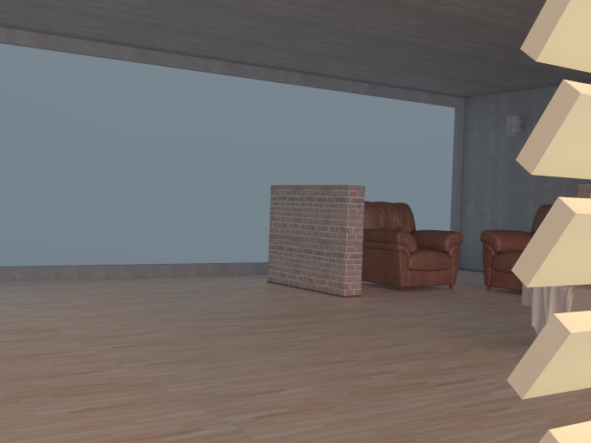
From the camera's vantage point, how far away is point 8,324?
5.15 meters

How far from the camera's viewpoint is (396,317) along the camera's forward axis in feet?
19.5

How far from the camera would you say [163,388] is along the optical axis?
3.52 metres

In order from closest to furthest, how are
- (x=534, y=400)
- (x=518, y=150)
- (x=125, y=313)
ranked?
(x=534, y=400)
(x=125, y=313)
(x=518, y=150)

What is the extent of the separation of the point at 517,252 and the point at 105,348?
4851 millimetres

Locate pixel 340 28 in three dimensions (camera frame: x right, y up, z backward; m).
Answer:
(0.41, 1.75, -6.95)

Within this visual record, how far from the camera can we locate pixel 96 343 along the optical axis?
181 inches

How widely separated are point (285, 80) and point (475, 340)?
5.14 metres

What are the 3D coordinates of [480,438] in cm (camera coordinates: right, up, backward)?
(70, -82, -287)

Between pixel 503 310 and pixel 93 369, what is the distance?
392 cm

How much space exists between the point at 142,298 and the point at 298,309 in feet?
4.55

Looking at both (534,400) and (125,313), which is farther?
(125,313)

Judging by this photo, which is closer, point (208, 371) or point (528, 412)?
point (528, 412)

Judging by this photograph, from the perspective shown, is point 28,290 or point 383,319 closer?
point 383,319

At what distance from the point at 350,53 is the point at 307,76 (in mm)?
1492

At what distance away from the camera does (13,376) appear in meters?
3.69

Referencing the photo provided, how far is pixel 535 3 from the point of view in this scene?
5.80 metres

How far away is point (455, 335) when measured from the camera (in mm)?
5216

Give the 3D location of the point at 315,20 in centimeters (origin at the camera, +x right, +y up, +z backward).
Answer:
(18, 176, -670)

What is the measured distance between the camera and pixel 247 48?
8.05 metres

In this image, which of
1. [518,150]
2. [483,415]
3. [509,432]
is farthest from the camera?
[518,150]

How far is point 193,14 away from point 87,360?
3.62 m

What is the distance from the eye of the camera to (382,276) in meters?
8.06
